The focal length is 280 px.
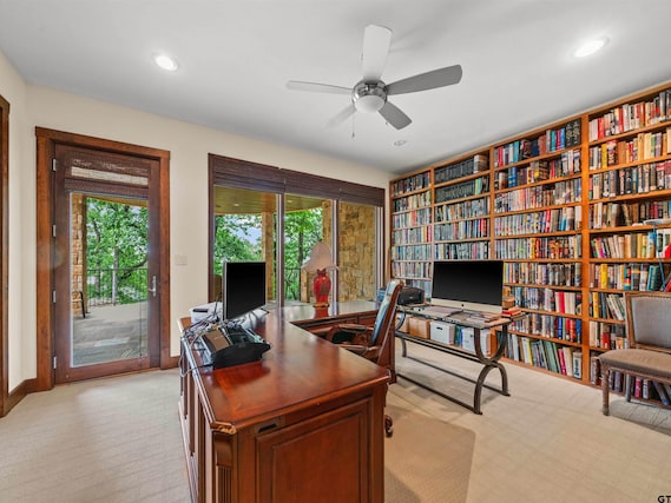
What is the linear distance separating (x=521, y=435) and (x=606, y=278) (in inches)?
74.8

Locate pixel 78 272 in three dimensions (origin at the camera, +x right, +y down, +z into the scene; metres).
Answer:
(-2.59, 0.21, 2.66)

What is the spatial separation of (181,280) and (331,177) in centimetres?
266

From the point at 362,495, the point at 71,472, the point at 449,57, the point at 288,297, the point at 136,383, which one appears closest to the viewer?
the point at 362,495

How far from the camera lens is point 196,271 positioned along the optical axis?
323 cm

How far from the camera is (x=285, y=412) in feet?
2.86

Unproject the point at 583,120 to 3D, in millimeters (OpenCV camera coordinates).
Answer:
(2535, -1351, 3057)

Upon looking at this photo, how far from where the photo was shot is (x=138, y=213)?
295cm

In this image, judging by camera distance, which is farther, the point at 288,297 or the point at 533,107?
the point at 288,297

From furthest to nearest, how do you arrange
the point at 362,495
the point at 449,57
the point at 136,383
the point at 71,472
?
the point at 136,383, the point at 449,57, the point at 71,472, the point at 362,495

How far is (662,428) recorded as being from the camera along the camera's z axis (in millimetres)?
2221

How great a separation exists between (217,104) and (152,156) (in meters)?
0.94

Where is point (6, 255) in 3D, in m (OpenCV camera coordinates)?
(-2.62, 0.03, 2.07)

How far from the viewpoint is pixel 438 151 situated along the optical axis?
4.28m

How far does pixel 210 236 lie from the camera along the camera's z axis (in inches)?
131

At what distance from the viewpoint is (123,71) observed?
7.46 feet

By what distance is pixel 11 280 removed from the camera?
7.10 ft

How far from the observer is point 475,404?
2.36m

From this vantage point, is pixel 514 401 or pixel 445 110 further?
pixel 445 110

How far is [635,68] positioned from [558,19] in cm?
115

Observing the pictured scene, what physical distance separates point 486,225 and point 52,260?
494 centimetres

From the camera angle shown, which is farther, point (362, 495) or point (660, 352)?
point (660, 352)

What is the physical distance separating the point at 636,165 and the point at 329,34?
9.93 ft
